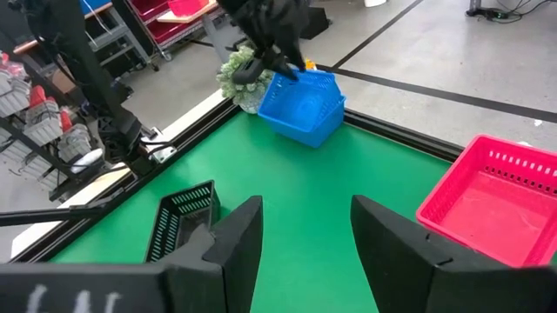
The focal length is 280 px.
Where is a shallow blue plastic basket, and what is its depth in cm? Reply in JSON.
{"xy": [302, 104], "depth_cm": 62.0}
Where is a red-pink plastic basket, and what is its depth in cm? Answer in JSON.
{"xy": [488, 207], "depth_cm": 35.2}
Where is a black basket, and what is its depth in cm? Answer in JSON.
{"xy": [188, 208], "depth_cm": 53.0}
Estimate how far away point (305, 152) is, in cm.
55.3
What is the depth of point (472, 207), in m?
0.360
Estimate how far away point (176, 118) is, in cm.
275.3
